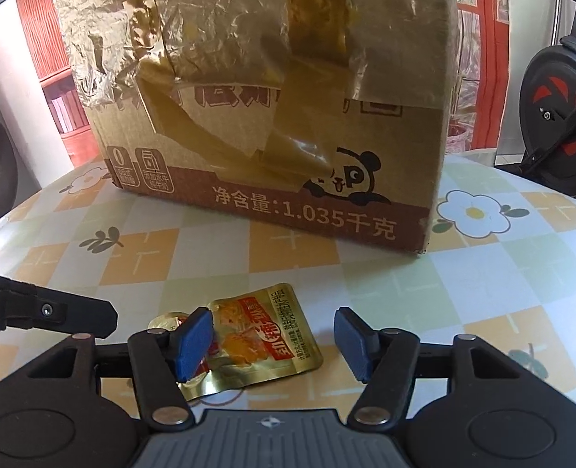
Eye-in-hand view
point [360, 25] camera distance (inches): 5.0
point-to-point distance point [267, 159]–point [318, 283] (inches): 3.4
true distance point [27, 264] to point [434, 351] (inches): 12.6
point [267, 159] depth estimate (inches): 5.5
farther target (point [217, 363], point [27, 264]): point [27, 264]
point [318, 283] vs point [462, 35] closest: point [318, 283]
